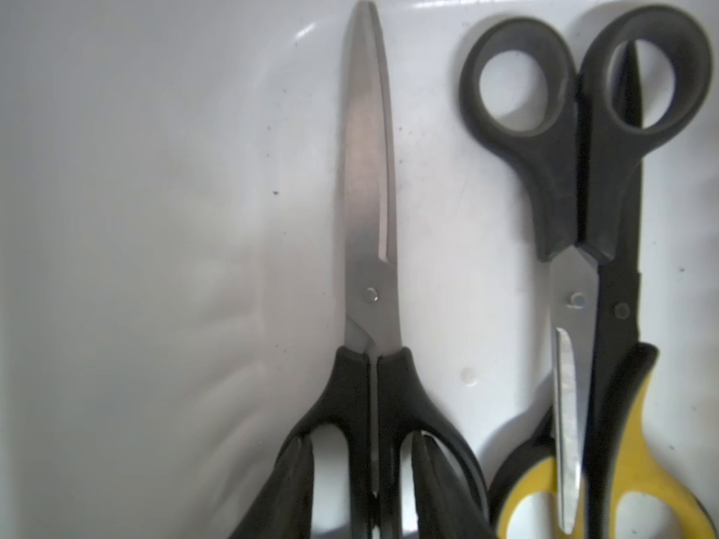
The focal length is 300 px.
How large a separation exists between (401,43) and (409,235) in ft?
0.182

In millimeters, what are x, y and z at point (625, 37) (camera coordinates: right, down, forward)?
(76, -62, 86)

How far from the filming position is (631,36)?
0.087 meters

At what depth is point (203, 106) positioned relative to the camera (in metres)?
0.098

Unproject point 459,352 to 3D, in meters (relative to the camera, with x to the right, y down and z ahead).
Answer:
(0.032, 0.025, 0.095)

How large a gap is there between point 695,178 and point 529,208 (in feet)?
0.167

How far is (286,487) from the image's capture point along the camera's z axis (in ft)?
0.231

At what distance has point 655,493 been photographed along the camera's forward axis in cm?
8.9

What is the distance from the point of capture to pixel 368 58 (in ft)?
0.309

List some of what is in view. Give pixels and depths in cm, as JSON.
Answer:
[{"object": "long steel-bladed scissors", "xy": [369, 210], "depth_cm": 9.2}]

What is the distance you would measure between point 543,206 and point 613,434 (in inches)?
2.56

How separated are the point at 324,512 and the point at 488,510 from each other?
0.051 m

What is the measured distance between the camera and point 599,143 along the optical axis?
0.277 ft

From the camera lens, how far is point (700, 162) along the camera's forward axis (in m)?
0.091

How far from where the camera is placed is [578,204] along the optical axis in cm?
8.7
